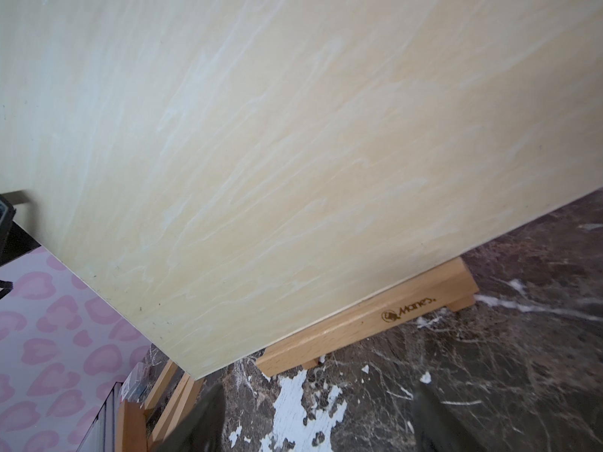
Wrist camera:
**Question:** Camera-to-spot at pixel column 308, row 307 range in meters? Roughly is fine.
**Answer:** 0.20

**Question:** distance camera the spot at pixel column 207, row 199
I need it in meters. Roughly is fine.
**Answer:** 0.18

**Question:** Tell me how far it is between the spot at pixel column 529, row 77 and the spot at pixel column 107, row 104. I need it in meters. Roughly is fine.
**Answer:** 0.23

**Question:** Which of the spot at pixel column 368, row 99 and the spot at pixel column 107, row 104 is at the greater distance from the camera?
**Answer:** spot at pixel column 107, row 104

